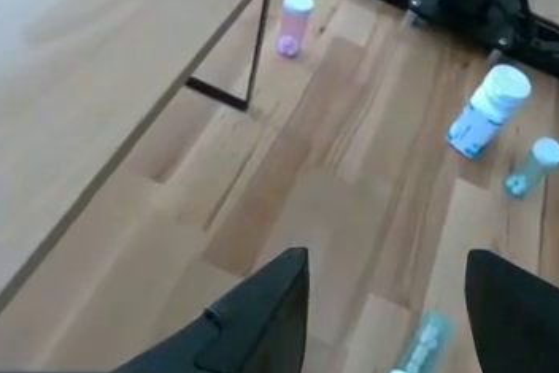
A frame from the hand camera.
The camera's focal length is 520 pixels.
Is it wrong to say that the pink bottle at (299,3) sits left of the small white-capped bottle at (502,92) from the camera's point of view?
No.
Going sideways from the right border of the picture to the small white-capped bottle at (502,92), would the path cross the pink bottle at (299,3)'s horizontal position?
No.
